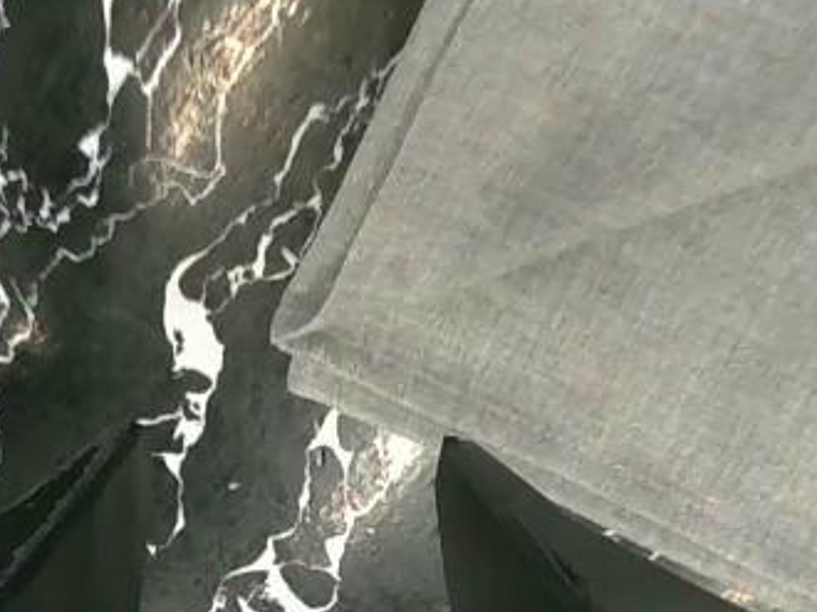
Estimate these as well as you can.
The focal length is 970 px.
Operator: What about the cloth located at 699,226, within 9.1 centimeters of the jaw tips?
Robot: nope
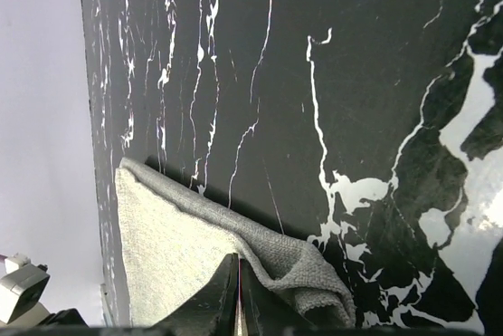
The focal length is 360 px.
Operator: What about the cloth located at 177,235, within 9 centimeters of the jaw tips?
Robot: yep
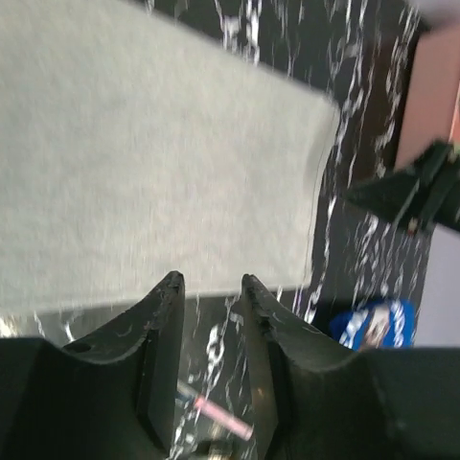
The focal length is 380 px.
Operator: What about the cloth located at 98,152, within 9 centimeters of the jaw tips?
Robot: nope
